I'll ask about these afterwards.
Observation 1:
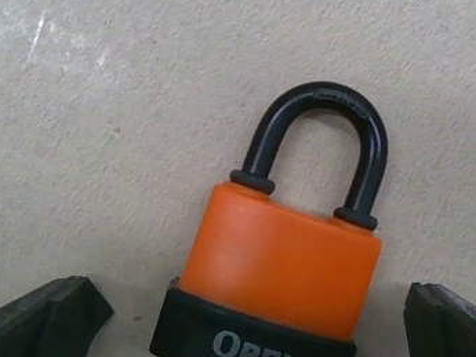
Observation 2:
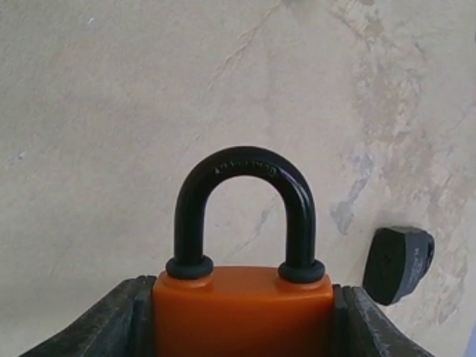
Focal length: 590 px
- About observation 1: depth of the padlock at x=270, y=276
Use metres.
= 0.132
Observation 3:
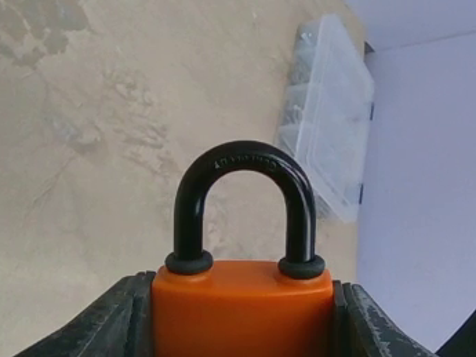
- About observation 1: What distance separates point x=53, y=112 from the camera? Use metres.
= 0.150
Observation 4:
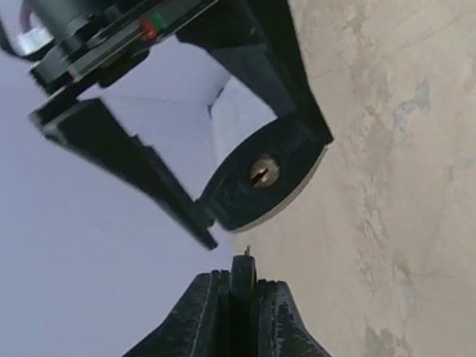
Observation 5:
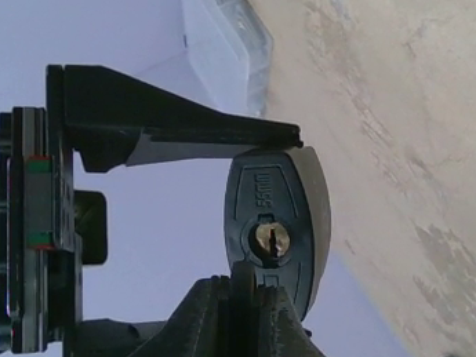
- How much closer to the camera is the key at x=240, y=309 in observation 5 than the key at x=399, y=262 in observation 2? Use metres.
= 0.293
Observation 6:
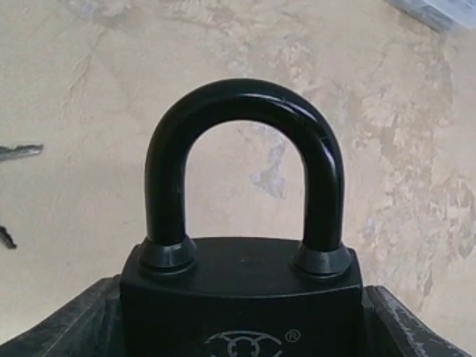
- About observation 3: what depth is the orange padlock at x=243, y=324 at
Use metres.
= 0.129
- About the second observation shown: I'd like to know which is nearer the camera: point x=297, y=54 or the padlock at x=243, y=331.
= padlock at x=243, y=331
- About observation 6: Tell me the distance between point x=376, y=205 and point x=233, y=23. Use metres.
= 0.196
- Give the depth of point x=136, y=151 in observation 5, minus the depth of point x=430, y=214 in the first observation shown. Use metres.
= 0.071
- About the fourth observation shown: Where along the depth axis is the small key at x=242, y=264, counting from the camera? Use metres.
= 0.143
